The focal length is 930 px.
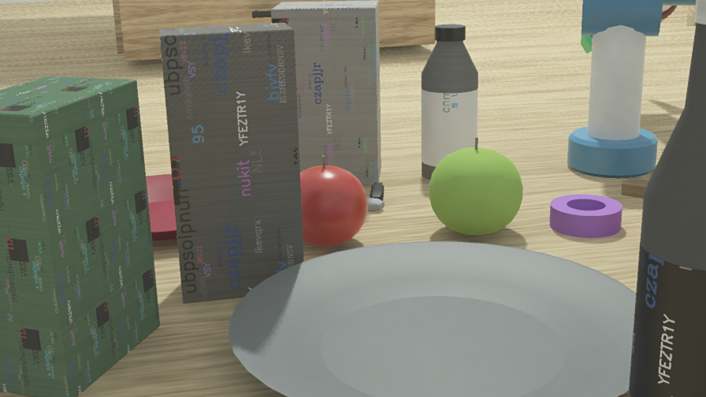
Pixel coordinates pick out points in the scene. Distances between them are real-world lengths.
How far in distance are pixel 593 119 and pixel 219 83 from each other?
1.491ft

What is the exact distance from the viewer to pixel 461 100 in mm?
889

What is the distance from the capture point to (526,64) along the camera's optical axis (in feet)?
5.092

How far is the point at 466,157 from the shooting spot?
2.433 feet

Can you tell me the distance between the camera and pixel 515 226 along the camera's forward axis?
0.785 m

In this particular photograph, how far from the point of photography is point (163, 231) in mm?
740

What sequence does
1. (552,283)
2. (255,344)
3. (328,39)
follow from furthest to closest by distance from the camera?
(328,39) > (552,283) > (255,344)

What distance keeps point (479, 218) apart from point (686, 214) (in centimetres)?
35.1

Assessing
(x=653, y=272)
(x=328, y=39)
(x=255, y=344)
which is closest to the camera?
(x=653, y=272)

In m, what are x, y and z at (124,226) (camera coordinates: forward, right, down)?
(0.562, -0.139, 0.017)

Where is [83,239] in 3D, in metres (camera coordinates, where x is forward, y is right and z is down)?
(0.521, -0.152, 0.023)

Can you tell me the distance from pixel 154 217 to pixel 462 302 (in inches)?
12.51

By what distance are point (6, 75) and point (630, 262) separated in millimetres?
1206

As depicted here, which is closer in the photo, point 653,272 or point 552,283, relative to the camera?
point 653,272

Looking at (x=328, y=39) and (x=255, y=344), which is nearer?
(x=255, y=344)

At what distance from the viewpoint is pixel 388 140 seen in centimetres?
107.8

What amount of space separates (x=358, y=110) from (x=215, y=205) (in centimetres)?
28.6

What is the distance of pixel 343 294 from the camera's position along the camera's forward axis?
2.079 ft

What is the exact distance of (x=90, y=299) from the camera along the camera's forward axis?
1.747 ft

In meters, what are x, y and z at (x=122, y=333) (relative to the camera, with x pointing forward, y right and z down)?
(0.569, -0.141, 0.083)

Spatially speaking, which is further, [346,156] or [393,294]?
[346,156]

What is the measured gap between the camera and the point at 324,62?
87.3 cm

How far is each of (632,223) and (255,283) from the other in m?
0.335
